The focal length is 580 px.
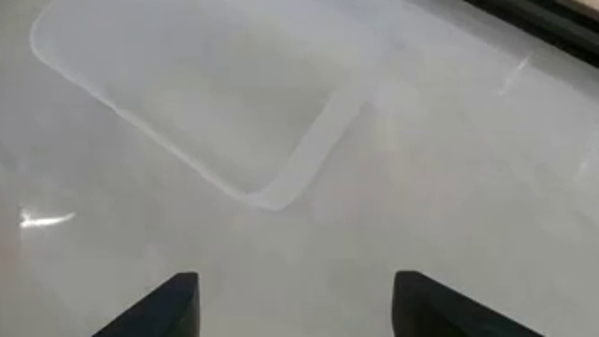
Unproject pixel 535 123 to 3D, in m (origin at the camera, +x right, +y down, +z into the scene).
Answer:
(0.132, -0.025, 0.341)

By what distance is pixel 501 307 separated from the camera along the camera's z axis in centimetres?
31.2

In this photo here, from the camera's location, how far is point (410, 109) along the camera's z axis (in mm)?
357

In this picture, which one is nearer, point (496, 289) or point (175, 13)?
point (496, 289)

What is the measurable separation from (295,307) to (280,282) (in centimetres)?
1.7

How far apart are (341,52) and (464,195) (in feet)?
0.39

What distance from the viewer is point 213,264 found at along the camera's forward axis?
34.6 cm

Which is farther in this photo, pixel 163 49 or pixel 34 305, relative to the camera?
pixel 163 49

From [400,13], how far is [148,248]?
216 millimetres

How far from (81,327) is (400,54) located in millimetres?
260

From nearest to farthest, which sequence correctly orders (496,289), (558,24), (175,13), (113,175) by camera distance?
(496,289)
(558,24)
(113,175)
(175,13)

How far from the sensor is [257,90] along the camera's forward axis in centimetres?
37.8

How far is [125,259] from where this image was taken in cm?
35.7

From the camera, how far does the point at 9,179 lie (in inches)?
15.37

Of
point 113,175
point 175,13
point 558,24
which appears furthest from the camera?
point 175,13

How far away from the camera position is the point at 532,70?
351 mm

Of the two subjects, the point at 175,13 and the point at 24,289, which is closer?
the point at 24,289

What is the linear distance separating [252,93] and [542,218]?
0.19 m

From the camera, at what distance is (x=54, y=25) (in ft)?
1.39

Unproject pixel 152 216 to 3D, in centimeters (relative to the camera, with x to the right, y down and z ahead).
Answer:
(-9.4, 3.1, 36.3)

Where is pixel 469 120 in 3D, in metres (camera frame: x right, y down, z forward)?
(0.098, -0.027, 0.348)

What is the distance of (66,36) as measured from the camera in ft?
1.38

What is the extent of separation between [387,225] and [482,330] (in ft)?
0.84
